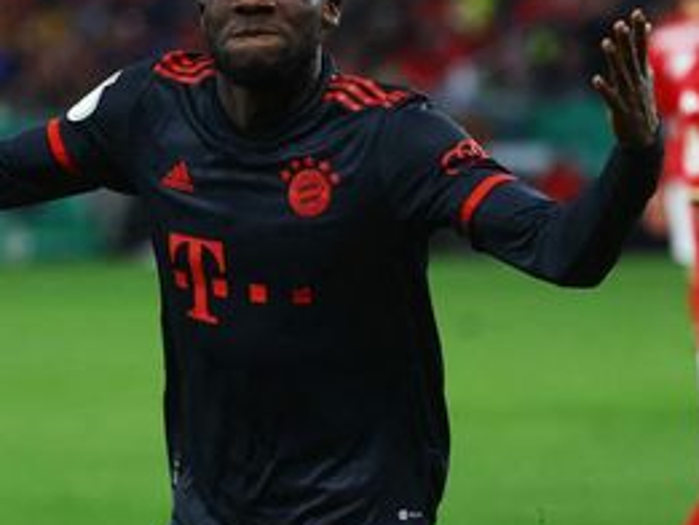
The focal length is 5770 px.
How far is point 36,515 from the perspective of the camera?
2501 cm

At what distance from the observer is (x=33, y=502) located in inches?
1020

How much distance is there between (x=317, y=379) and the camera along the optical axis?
9.80 metres

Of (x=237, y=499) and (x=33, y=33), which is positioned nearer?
(x=237, y=499)

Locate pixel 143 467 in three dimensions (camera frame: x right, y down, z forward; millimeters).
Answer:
(-1009, 1003, 28234)

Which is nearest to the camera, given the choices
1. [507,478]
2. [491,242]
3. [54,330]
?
[491,242]

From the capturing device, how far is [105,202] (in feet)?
201

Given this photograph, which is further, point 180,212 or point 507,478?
point 507,478

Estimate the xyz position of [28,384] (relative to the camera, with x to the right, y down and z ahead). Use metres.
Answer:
(-2.02, 0.77, 36.24)

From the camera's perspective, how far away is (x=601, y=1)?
6252cm

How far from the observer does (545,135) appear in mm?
57845

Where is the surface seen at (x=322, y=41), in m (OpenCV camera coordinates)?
(-0.05, -0.38, 9.81)

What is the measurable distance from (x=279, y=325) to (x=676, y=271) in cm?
4308

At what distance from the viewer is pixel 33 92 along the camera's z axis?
6449 cm

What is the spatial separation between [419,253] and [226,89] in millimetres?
449

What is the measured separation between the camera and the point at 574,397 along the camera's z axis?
110 feet

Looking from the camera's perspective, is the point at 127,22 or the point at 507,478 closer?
the point at 507,478

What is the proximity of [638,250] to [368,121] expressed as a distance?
1898 inches

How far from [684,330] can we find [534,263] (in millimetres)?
31921

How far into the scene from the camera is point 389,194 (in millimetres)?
9676

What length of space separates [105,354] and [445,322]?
4.48m

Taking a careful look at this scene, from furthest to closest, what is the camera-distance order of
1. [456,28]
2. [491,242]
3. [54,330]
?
[456,28], [54,330], [491,242]

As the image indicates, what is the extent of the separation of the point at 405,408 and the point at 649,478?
1667cm
